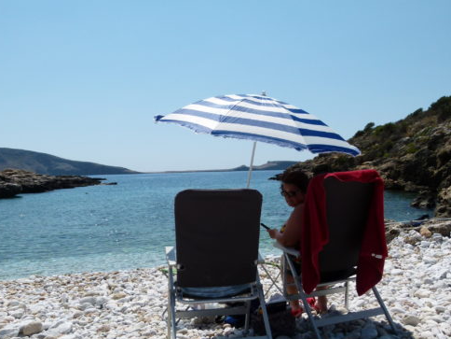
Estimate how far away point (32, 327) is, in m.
4.074
